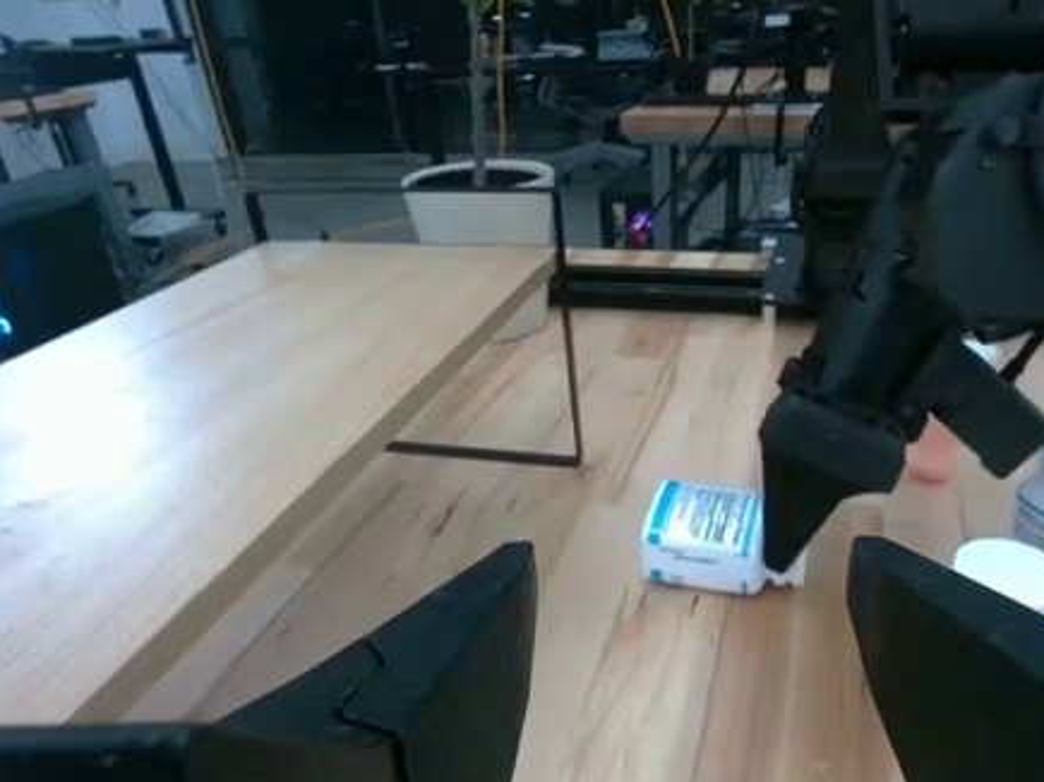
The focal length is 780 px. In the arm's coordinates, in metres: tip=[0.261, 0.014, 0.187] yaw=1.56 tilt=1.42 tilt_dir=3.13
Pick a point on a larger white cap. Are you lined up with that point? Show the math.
Larger white cap: at (1004, 564)
Where the gripper would land if lowered vertically: below the picture
Offset right in the picture ≈ 0.130 m
Offset up in the picture ≈ 0.146 m
Picture right, in the arm's axes = (cos(yaw), sin(yaw)) = (cos(1.56), sin(1.56)) = (0.011, 1.000)
Picture up, in the arm's axes = (-sin(yaw), cos(yaw)) = (-1.000, 0.011)
Move = offset right × picture right + offset up × picture up = 0.130 × (0.011, 1.000) + 0.146 × (-1.000, 0.011) = (-0.145, 0.132) m
Goal = tip + move = (0.261, 0.014) + (-0.145, 0.132) = (0.116, 0.146) m
Distance to move = √((-0.145)² + 0.132²) = 0.196 m
Lined up (within 0.02 m)? 0.196 ≥ 0.02, so no
